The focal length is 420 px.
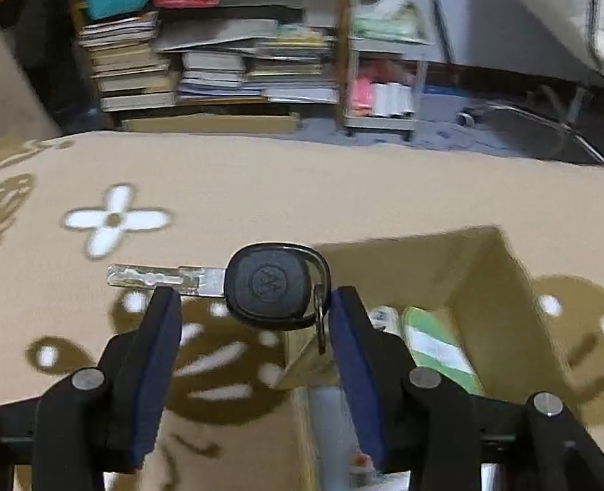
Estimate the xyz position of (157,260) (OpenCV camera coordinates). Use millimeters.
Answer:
(-130, 15, 368)

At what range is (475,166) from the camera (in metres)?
0.475

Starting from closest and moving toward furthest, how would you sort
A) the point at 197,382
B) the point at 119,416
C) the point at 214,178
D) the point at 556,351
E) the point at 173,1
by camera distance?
the point at 119,416 → the point at 556,351 → the point at 197,382 → the point at 214,178 → the point at 173,1

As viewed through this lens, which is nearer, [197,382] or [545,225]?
[197,382]

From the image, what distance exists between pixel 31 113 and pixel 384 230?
3.354ft

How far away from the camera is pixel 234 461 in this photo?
10.71 inches

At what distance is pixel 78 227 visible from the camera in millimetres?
389

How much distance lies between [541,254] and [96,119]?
1.195m

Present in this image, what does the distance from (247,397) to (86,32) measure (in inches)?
38.95

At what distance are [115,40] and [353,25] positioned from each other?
60.0cm

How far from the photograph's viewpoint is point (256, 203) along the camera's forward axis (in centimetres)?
41.9

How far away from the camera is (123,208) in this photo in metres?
0.408

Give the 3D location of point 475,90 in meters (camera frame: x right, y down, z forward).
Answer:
(0.624, -0.520, 1.333)

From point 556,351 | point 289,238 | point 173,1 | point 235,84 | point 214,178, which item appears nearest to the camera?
point 556,351

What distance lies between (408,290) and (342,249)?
87mm

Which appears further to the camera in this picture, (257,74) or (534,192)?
(257,74)

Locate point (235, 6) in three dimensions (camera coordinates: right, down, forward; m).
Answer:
(-0.157, -0.596, 0.934)

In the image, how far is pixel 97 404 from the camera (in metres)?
0.071

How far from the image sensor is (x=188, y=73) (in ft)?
3.412

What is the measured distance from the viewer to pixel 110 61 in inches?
37.40

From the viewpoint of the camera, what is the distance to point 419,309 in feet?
1.118

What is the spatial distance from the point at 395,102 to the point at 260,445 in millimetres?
1029

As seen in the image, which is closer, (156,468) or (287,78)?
(156,468)
